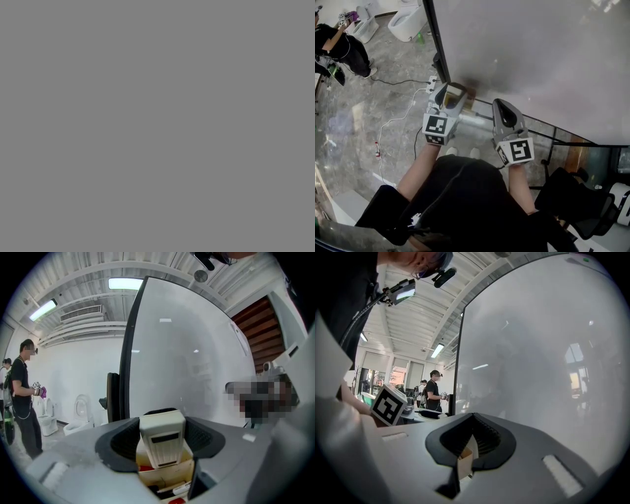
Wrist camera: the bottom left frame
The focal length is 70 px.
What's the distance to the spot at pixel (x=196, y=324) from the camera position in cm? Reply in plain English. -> The depth is 21.8cm.
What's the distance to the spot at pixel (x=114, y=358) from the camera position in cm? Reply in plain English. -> The depth is 164.5cm.
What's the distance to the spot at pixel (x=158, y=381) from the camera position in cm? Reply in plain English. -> The depth is 15.2cm.
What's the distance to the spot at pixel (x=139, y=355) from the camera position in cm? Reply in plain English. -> The depth is 14.6cm.
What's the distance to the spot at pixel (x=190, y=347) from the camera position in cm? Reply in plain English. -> The depth is 19.2cm.
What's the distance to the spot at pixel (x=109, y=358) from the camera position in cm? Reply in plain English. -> The depth is 161.1cm.
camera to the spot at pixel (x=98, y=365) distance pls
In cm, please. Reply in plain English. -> 152.0cm.
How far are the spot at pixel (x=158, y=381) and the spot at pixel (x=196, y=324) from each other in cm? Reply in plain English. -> Just about 25.0cm.
